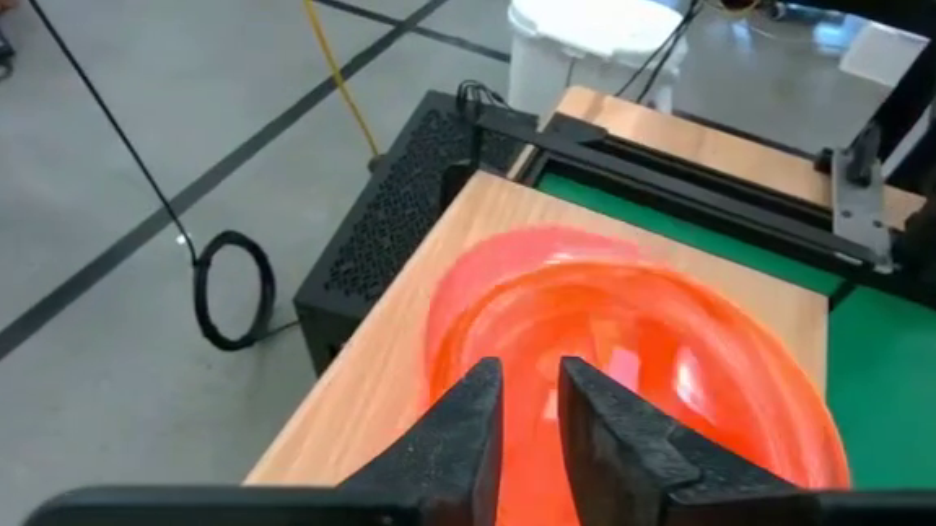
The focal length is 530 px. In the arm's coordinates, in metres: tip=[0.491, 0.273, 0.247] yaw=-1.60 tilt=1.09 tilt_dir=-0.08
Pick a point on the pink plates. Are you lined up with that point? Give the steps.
Pink plates: pixel (479, 279)
Going straight down, the gripper lands at: (498, 519)
Offset right in the image ≈ -0.008 m
Offset up in the image ≈ 0.089 m
Image right, in the arm's axes = (cos(yaw), sin(yaw)) = (cos(-1.60), sin(-1.60)) = (-0.029, -1.000)
Image up, in the arm's axes = (-sin(yaw), cos(yaw)) = (1.000, -0.029)
Move = offset right × image right + offset up × image up = -0.008 × (-0.029, -1.000) + 0.089 × (1.000, -0.029) = (0.089, 0.005) m
New position = tip + move = (0.491, 0.273) + (0.089, 0.005) = (0.580, 0.278) m
Distance to move = √(0.089² + 0.005²) = 0.089 m
Lined up (within 0.02 m)? 0.089 ≥ 0.02, so no
